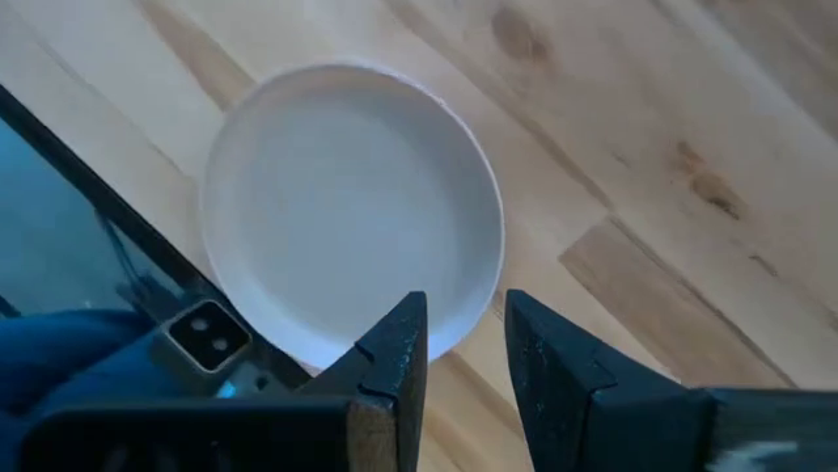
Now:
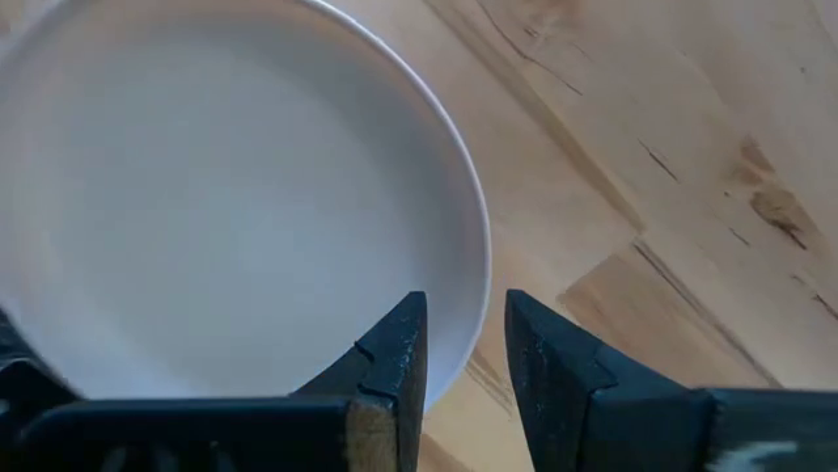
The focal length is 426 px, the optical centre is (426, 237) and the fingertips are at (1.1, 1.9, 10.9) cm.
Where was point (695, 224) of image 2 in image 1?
[652, 203]
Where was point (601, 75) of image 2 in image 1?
[573, 104]
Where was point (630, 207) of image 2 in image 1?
[602, 193]
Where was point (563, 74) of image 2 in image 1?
[548, 105]
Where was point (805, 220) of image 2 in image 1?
[734, 197]
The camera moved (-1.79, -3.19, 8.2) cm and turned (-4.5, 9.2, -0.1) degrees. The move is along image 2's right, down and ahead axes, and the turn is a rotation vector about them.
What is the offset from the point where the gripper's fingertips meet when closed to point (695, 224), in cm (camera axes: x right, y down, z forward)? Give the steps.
Match in image 1: (652, 203)
Lens distortion: small
Without the rotation = (652, 203) rotated by (4.5, -9.2, 0.1) degrees = (572, 173)
Parallax in x = 572 - 695 = -123 px
Pixels from centre = 572 - 426 = 146 px
Depth = (focal length * move right - pixels from centre * move ahead) / parallax = (426 * (-1.79) - 146 * 8.2) / (-123) = (-762.54 - 1197.2) / (-123) = -1959.74 / (-123) = 15.9 cm
Right of the camera = (x - centre x) * depth / focal length = (695 - 426) * 15.9 / 426 = 10.0 cm
Down from the camera = (y - centre y) * depth / focal length = (224 - 237) * 15.9 / 426 = -0.5 cm
Offset = (right, down, depth) - fingertips = (10.0, -0.5, 15.9) - (1.1, 1.9, 10.9) = (8.9, -2.4, 5.0) cm
Between the fingers? no
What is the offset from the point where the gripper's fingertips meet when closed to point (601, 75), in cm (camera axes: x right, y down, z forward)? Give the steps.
Match in image 1: (573, 104)
Lens distortion: small
Without the rotation = (573, 104) rotated by (4.5, -9.2, 0.1) degrees = (503, 73)
Parallax in x = 503 - 601 = -98 px
Pixels from centre = 503 - 426 = 77 px
Depth = (focal length * move right - pixels from centre * move ahead) / parallax = (426 * (-1.79) - 77 * 8.2) / (-98) = (-762.54 - 631.4) / (-98) = -1393.94 / (-98) = 14.2 cm
Right of the camera = (x - centre x) * depth / focal length = (601 - 426) * 14.2 / 426 = 5.8 cm
Down from the camera = (y - centre y) * depth / focal length = (75 - 237) * 14.2 / 426 = -5.4 cm
Offset = (right, down, depth) - fingertips = (5.8, -5.4, 14.2) - (1.1, 1.9, 10.9) = (4.7, -7.3, 3.3) cm
Between the fingers? no
